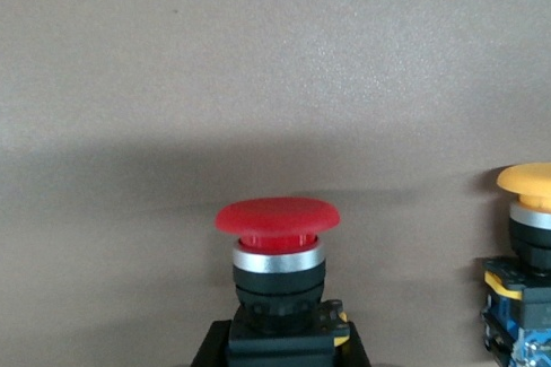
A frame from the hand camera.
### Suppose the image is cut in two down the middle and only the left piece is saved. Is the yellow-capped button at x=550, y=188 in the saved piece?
No.

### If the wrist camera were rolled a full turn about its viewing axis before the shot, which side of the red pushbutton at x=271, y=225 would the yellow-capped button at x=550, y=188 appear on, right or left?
Right.

